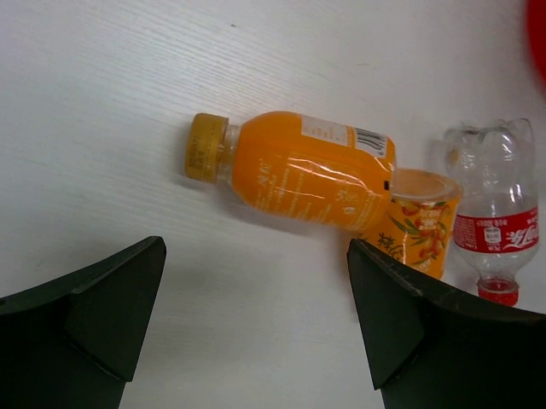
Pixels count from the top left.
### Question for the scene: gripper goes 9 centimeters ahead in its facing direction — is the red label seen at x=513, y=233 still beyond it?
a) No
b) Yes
a) No

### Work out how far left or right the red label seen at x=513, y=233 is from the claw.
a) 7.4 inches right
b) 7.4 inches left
a) 7.4 inches right

